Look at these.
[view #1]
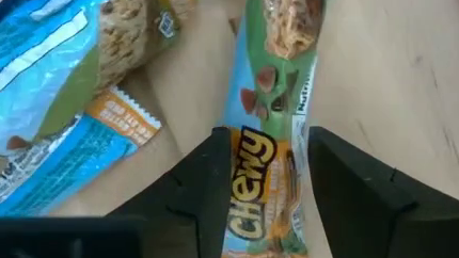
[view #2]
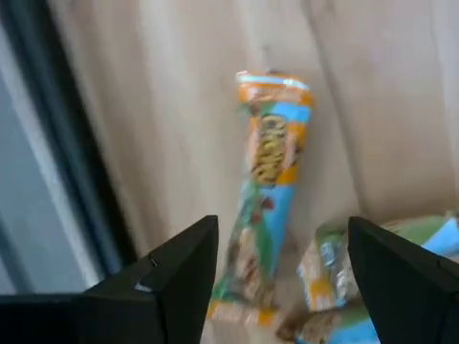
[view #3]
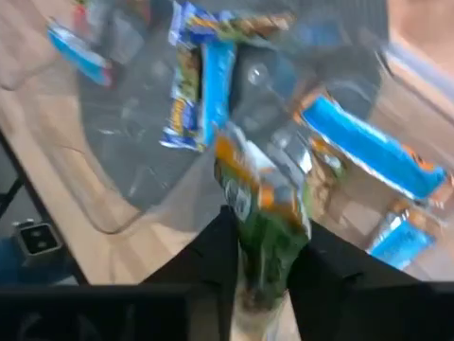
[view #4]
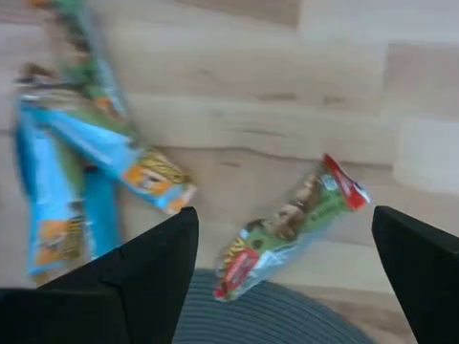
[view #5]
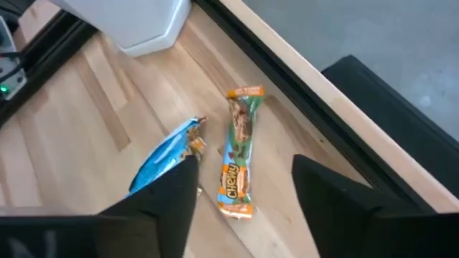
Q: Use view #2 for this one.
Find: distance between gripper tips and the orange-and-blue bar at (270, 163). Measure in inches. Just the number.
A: 1.8
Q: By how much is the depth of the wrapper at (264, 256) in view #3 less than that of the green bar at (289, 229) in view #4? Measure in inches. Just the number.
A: 4.4
